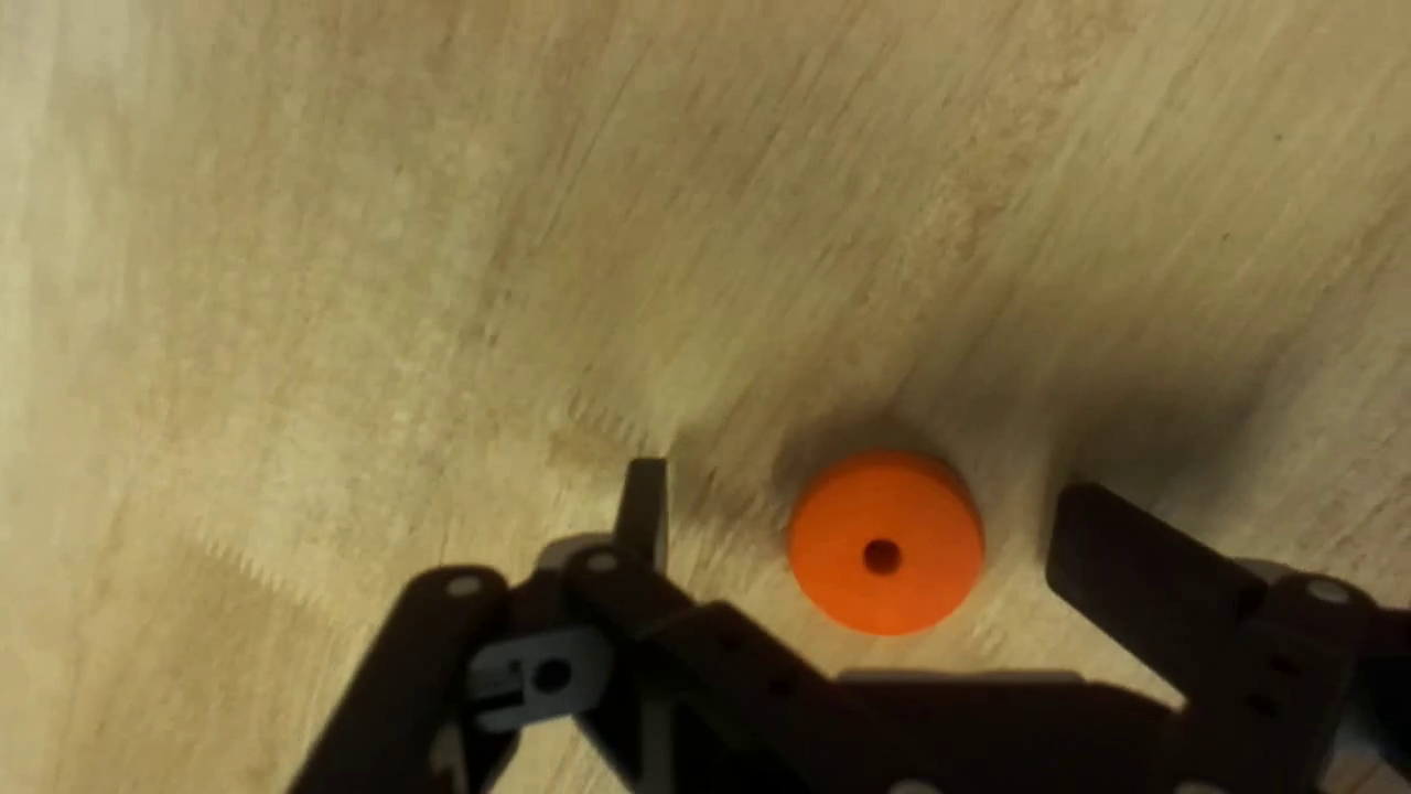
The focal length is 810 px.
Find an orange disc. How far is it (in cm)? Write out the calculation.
Position in the image: (885, 516)
Edges: (801, 590), (969, 497)
Size in the image = sqrt((969 - 801)**2 + (590 - 497)**2) = 192 px
Real size ~ 3.7 cm
Depth = focal length * real size / size in the image = 810 * 3.7 / 192 = 15.6 cm
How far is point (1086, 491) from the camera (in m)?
0.149
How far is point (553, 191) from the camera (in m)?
0.155
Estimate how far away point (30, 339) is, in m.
0.192
